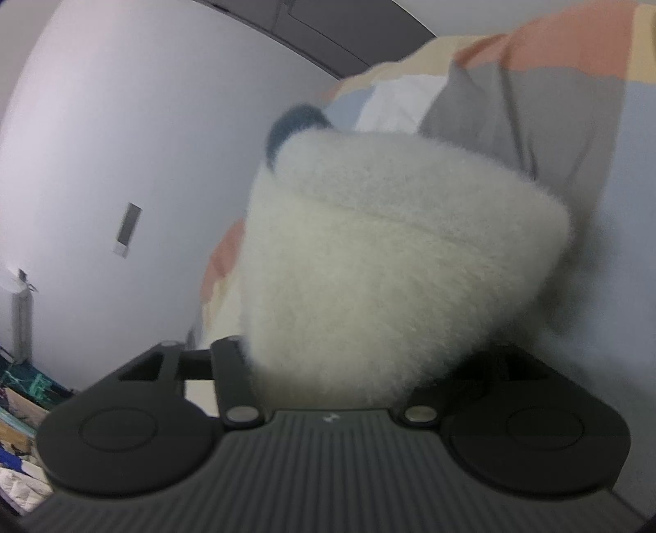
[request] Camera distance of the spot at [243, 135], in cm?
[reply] That's 155.0 cm.
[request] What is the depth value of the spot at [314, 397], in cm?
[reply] 7.8 cm, roughly.
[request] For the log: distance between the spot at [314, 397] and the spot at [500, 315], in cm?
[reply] About 5.5 cm apart.
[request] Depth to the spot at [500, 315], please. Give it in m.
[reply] Close to 0.072 m.
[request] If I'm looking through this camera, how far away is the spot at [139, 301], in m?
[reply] Roughly 1.696 m from the viewpoint.
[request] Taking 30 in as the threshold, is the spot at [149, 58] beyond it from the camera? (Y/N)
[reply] Y
